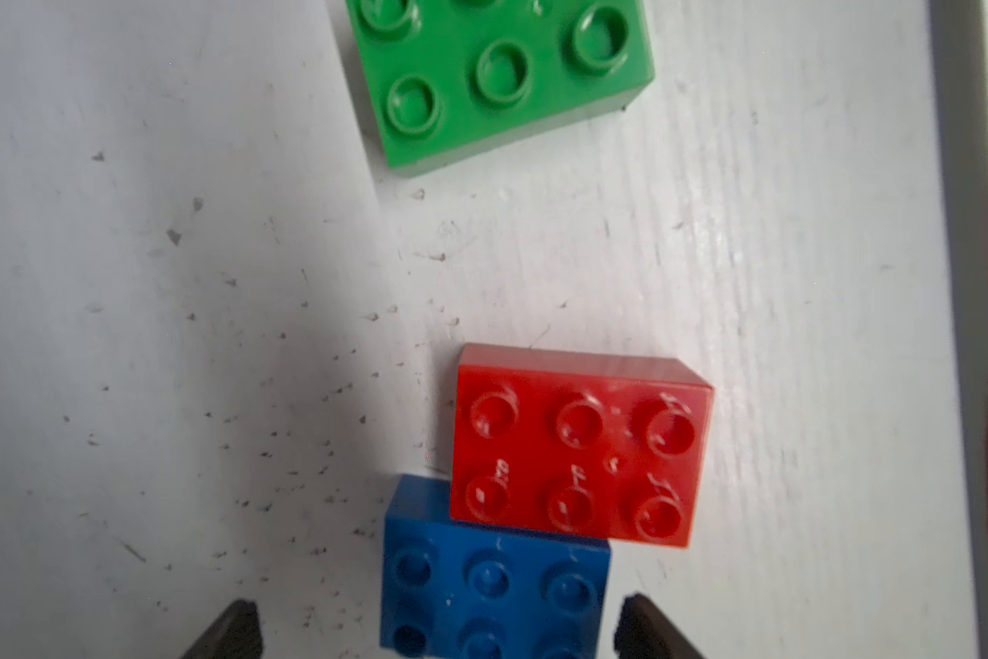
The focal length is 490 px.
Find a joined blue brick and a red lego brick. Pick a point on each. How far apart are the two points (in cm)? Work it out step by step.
Joined blue brick: at (490, 594), depth ≈ 10.4 cm
Red lego brick: at (577, 431), depth ≈ 9.4 cm
Difference in the image plane ≈ 3.7 cm
Depth difference = 10.4 − 9.4 = 1.0 cm
Straight-line distance = √(difference in the image plane² + depth difference²) = √(3.7² + 1.0²) = 3.8 cm
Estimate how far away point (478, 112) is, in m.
0.085
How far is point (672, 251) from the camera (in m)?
0.103
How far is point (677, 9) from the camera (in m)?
0.094
